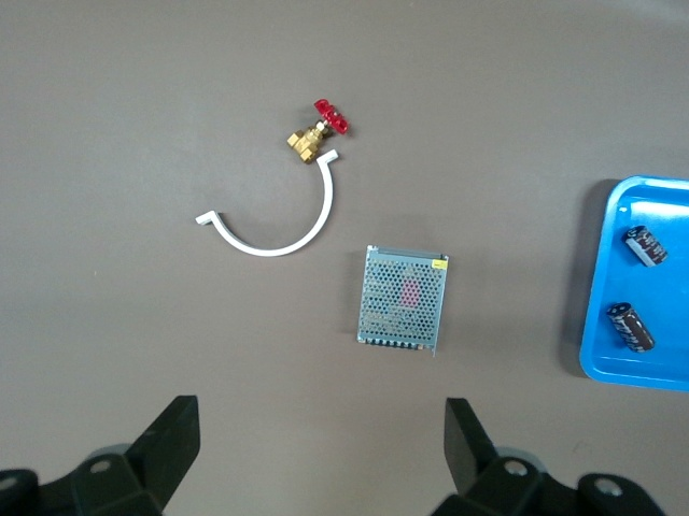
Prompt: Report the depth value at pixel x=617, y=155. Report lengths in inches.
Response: 20.8 in

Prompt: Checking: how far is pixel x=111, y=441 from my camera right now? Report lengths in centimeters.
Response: 59.4 cm

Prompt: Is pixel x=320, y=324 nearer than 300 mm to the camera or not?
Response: no

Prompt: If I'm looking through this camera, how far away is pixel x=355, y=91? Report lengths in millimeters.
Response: 528 mm

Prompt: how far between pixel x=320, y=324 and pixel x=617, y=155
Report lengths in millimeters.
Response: 442 mm

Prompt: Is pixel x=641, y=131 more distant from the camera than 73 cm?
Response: no

